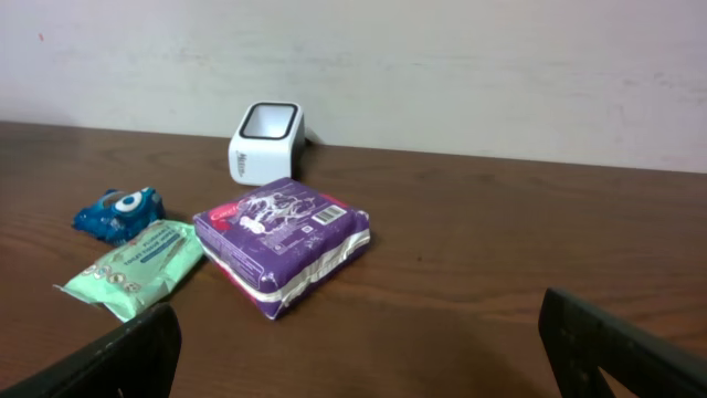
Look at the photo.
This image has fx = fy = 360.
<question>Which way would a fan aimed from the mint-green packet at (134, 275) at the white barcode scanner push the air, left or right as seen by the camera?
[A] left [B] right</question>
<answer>[B]</answer>
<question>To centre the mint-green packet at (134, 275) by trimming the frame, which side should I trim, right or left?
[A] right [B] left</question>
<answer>[A]</answer>
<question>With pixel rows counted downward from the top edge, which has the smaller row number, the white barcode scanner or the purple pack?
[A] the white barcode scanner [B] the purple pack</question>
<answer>[A]</answer>
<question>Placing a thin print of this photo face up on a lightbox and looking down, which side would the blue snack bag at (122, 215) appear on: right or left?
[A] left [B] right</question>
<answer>[A]</answer>
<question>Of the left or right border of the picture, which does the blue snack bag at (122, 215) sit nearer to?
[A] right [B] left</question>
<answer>[B]</answer>
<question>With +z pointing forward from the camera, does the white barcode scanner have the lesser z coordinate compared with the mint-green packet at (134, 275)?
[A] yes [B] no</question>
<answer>[B]</answer>
